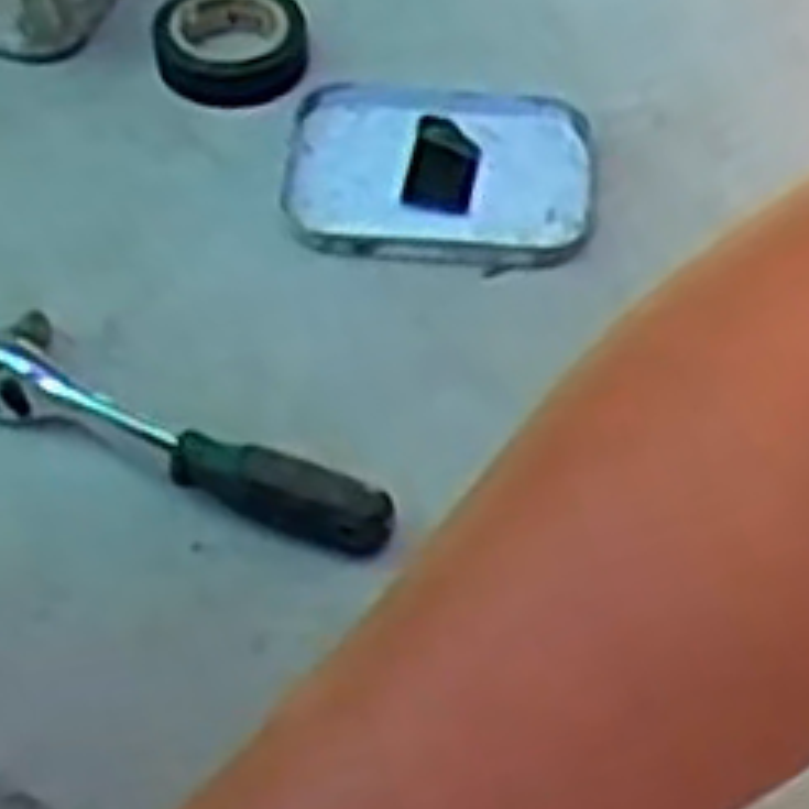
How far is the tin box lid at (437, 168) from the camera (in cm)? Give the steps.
Edge pixels: (285, 168), (596, 191)
Physical span ≈ 11.2 cm
Span in pixels = √((596 − 285)² + (191 − 168)²) = 312 px
Focal length ≈ 1970 px
Depth = focal length × physical span ÷ span in pixels = 1970 × 11.2 ÷ 312 = 70.7 cm
